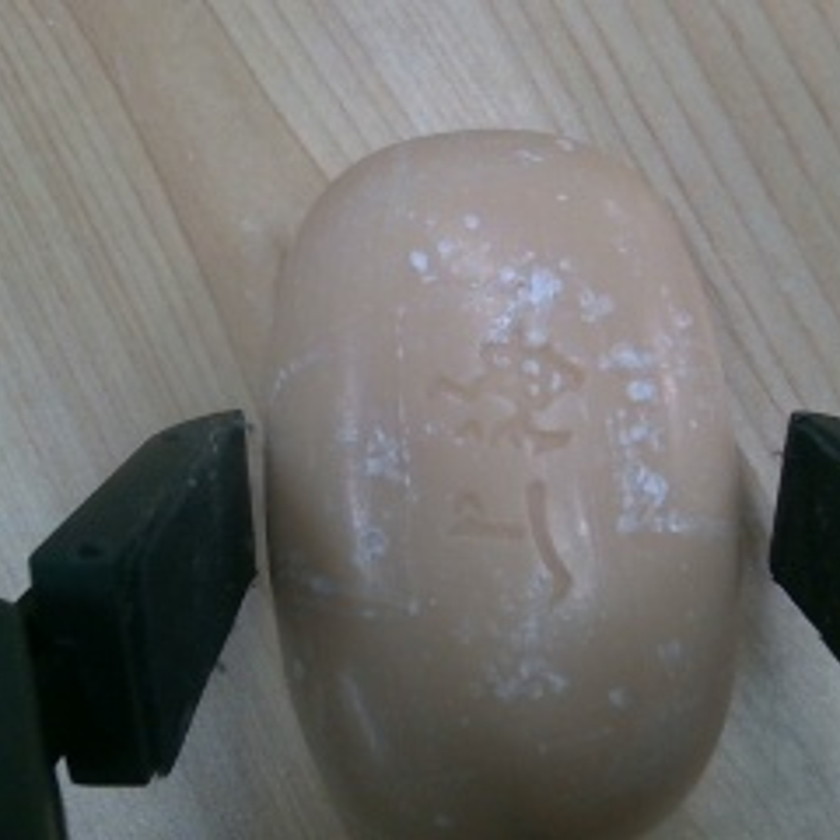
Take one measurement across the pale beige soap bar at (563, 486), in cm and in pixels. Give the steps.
Actual size ≈ 4.6 cm
Edge pixels: (271, 486), (733, 486)
Size in pixels = 733 - 271 = 462 px
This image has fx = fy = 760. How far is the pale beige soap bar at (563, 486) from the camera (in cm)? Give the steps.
Depth = focal length * actual size / size in pixels = 760 * 4.6 / 462 = 7.6 cm
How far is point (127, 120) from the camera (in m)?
0.12
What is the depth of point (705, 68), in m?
0.12
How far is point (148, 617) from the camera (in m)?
0.06
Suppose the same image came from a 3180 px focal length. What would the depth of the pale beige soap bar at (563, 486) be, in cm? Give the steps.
Depth = focal length * actual size / size in pixels = 3180 * 4.6 / 462 = 31.7 cm
